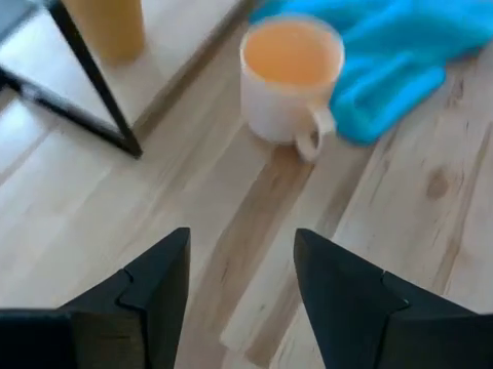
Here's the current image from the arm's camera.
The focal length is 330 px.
Question: Is the blue cloth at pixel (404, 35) left or right of the gripper, and by how much in inches? Digits only. Use signs: + is right.
Answer: 7.7

Question: Straight-line distance, gripper fingertips to the mug at pixel (292, 45) in inches? Digits only.
Answer: 10.2

Question: How deep is the blue cloth relative to the fingertips, in the gripper's pointing direction in inches? Digits only.
Answer: 12.0

